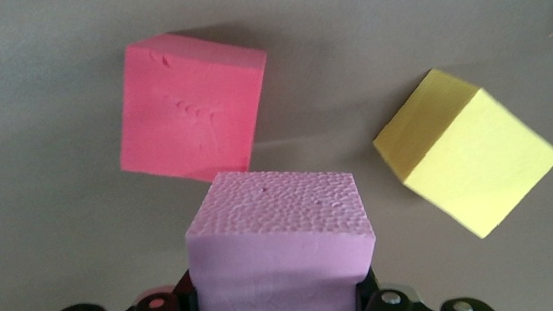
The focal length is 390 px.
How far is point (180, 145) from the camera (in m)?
0.187
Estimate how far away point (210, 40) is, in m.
0.230
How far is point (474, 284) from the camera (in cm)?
29.6
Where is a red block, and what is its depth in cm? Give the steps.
Position in the image: (191, 107)
Opposite edges: (123, 99), (256, 117)
Size in the image = sqrt((256 - 123)^2 + (117 - 99)^2) = 134 px
Actual size: about 6.1 cm
Depth = focal length * actual size / size in the image = 390 * 6.1 / 134 = 17.8 cm
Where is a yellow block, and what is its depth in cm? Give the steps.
Position in the image: (467, 150)
Opposite edges: (404, 104), (520, 200)
Size in the image = sqrt((520 - 404)^2 + (200 - 104)^2) = 151 px
Actual size: about 8.3 cm
Depth = focal length * actual size / size in the image = 390 * 8.3 / 151 = 21.4 cm
